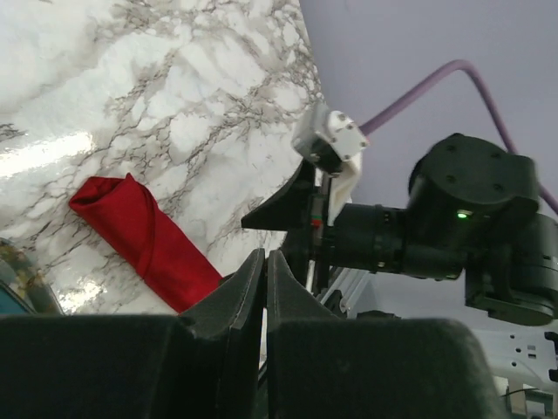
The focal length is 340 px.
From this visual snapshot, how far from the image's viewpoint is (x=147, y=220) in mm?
319

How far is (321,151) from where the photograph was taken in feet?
0.744

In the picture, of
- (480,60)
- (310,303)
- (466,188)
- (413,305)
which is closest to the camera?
(310,303)

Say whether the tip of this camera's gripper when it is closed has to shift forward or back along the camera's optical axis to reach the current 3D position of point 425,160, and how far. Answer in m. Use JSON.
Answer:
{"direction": "forward", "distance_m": 0.068}

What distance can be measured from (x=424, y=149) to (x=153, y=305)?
22.82 inches

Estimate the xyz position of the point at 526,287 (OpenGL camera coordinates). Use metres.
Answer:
(0.176, -0.053, -0.243)

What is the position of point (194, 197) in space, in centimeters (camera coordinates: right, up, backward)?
(-10.3, 1.9, -40.9)

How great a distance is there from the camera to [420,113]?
66.0cm

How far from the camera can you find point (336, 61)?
691 millimetres

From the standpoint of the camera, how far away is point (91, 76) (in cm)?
31.6

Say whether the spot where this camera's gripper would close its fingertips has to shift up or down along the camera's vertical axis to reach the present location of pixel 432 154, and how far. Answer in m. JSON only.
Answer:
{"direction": "up", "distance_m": 0.057}

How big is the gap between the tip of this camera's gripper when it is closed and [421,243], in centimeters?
15.8

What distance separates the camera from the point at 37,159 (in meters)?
0.276

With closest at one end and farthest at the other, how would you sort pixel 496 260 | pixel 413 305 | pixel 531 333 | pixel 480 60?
pixel 496 260, pixel 531 333, pixel 480 60, pixel 413 305

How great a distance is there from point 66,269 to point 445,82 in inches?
25.67

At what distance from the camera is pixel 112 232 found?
0.974 feet

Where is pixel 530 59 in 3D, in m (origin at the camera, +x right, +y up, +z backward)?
(0.404, 0.249, -0.547)

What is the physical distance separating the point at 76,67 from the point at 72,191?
11.3 centimetres

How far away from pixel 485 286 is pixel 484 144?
10.5 cm

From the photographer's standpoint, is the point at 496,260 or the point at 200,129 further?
the point at 200,129

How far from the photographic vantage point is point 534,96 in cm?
56.6

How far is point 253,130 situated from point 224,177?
3.95 inches

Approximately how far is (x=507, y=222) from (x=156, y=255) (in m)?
0.287

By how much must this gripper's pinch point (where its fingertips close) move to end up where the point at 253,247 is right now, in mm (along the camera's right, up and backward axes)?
(-34, -30, -342)

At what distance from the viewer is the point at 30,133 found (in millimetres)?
273

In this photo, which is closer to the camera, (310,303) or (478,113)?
(310,303)
